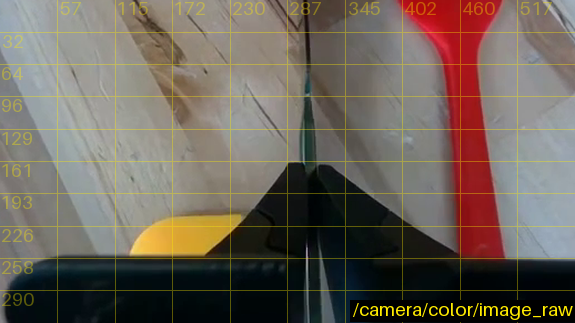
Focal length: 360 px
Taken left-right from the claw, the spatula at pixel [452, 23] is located 5.1 cm to the right.
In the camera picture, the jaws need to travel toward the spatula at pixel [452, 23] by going up.
